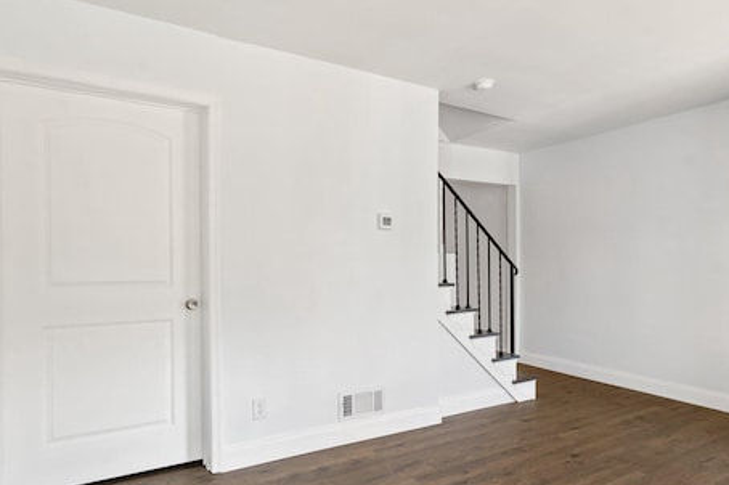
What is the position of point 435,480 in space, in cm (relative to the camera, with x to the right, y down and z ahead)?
(41, 133, 274)

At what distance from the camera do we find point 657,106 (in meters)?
4.10

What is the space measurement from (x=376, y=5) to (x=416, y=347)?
90.6 inches

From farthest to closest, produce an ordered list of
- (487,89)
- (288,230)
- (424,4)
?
1. (487,89)
2. (288,230)
3. (424,4)

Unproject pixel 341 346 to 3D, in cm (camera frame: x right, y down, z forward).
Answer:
(-14, 70, 338)

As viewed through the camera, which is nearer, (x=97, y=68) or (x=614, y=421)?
(x=97, y=68)

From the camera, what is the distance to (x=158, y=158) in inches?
118

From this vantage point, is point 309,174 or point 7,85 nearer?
point 7,85

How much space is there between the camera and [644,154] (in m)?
4.55

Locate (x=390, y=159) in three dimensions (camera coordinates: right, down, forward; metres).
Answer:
(0.20, -0.59, 3.61)

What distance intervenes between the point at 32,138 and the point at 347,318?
2.00 meters

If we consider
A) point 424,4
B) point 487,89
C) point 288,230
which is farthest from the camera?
point 487,89

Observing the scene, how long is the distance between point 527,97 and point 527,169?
6.57ft

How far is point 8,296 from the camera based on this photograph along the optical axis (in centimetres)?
265

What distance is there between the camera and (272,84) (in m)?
3.18

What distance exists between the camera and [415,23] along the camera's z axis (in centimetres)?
278

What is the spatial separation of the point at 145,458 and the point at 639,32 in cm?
372

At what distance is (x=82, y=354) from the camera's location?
2.80 meters

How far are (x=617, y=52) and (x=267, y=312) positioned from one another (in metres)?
2.73

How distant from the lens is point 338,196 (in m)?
3.39

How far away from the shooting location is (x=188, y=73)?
9.73ft

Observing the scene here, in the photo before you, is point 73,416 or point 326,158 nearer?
point 73,416

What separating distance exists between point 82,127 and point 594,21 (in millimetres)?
2836
